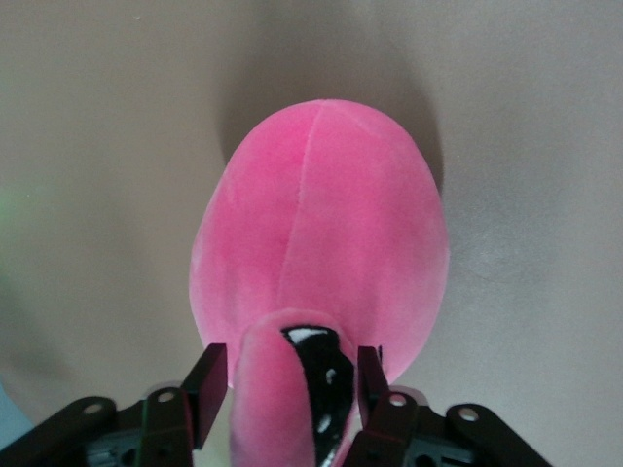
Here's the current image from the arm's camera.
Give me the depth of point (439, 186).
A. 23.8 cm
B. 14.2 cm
A
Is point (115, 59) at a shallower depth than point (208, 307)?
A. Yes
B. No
B
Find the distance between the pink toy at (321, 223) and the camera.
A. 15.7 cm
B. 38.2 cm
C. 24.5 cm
A
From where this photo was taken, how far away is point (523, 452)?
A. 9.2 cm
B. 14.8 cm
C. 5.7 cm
A
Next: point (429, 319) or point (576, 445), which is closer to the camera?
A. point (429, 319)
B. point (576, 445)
A
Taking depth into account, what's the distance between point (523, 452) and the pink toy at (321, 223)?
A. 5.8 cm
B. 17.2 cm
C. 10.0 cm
C
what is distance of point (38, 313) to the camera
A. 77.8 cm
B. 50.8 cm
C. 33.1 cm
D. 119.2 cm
B
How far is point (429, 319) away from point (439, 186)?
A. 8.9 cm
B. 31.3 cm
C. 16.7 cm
A
